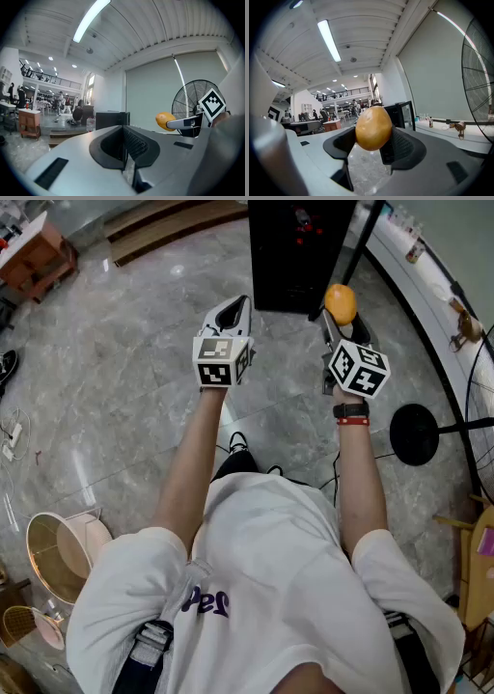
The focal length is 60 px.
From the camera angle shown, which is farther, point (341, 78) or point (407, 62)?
point (341, 78)

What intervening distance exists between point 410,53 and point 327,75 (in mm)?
3676

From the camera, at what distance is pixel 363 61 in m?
2.369

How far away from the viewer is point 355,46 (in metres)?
1.487

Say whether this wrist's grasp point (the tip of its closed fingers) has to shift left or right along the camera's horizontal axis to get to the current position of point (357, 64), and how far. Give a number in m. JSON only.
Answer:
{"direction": "left", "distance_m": 0.706}

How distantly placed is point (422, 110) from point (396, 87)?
1.179 m

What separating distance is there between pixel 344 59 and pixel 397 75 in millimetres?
2139

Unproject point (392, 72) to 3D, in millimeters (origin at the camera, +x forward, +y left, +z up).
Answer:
(2058, -787, 1022)

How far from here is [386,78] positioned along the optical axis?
2.666 metres

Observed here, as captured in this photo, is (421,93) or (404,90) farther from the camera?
(404,90)

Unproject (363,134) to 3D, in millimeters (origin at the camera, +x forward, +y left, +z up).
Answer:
(72, 12, -48)

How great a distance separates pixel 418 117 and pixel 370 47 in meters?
2.875

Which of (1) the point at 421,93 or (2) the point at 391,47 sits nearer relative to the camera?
(1) the point at 421,93

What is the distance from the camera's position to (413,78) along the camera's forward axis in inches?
56.99

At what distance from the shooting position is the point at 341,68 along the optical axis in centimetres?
231.5

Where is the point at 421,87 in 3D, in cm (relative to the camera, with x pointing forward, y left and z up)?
(128.1, -131.7, 31.1)

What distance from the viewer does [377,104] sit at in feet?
9.848

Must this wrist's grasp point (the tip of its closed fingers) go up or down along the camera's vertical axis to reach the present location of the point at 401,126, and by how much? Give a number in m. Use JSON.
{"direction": "down", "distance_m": 0.301}

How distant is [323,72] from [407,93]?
3.719 metres

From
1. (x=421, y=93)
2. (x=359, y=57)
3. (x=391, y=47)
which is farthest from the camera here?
(x=359, y=57)

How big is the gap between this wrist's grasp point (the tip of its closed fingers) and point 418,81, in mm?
1854

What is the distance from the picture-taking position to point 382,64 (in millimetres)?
2570

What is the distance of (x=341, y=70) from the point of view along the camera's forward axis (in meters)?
2.468

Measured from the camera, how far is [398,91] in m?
1.962

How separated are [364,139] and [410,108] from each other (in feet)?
3.443

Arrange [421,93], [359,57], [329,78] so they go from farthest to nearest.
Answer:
[329,78] → [359,57] → [421,93]

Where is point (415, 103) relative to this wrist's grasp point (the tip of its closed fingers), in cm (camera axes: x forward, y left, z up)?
(147.0, -134.2, -9.2)
